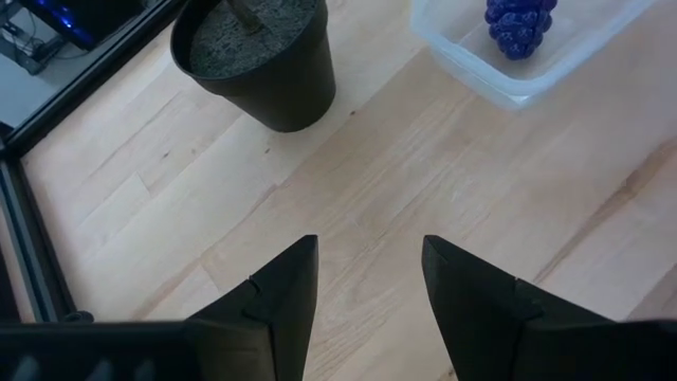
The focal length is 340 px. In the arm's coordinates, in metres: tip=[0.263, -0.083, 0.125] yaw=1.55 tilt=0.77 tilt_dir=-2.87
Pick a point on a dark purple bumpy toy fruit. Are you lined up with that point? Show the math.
Dark purple bumpy toy fruit: pixel (518, 19)
Spot straight below the gripper: (411, 293)
Offset right in the image ≈ 0.094 m
Offset up in the image ≈ 0.186 m
Image right, in the arm's axes = (cos(yaw), sin(yaw)) = (cos(1.55), sin(1.55)) = (0.021, 1.000)
Image up, in the arm's axes = (-sin(yaw), cos(yaw)) = (-1.000, 0.021)
Move = offset right × image right + offset up × image up = 0.094 × (0.021, 1.000) + 0.186 × (-1.000, 0.021) = (-0.184, 0.098) m
New position = tip + move = (0.263, -0.083) + (-0.184, 0.098) = (0.079, 0.015) m
Length of the move = √((-0.184)² + 0.098²) = 0.208 m
Lined up (within 0.02 m)? 0.208 ≥ 0.02, so no
